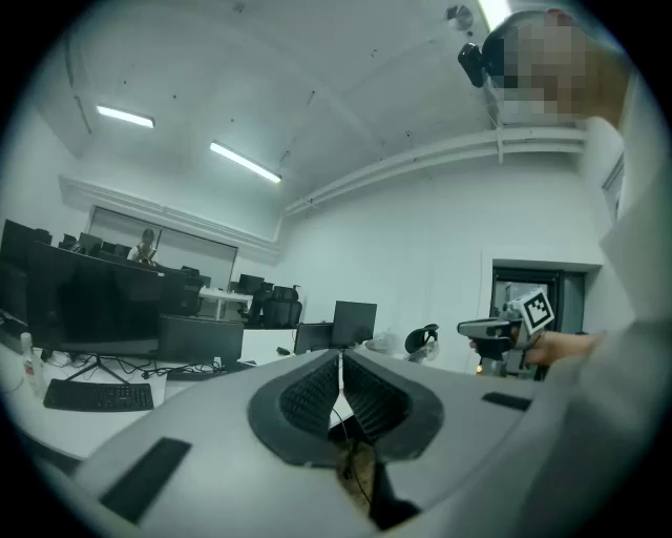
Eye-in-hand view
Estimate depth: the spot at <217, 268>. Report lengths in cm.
The spot at <217, 268> sits about 310.7 cm away.
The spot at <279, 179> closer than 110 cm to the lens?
No
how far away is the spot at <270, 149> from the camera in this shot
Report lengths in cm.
I'd estimate 225.7 cm.
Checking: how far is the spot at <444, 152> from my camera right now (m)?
Roughly 1.445 m from the viewpoint.
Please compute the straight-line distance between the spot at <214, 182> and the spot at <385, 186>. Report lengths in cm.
The distance is about 349.1 cm.
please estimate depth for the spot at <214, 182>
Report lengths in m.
I'd say 2.643 m.
